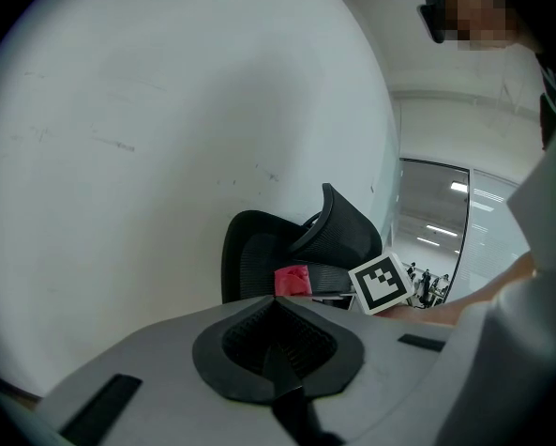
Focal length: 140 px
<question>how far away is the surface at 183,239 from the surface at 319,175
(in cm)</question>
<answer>39.5</answer>
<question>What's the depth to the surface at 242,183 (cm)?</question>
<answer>26.2</answer>
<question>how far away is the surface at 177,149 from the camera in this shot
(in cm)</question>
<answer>17.5</answer>
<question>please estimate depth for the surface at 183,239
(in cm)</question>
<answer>20.7</answer>
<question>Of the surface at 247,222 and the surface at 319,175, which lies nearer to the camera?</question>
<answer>surface at 247,222</answer>
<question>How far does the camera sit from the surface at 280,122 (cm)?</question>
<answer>28.7</answer>
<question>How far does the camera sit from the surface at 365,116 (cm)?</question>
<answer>59.2</answer>
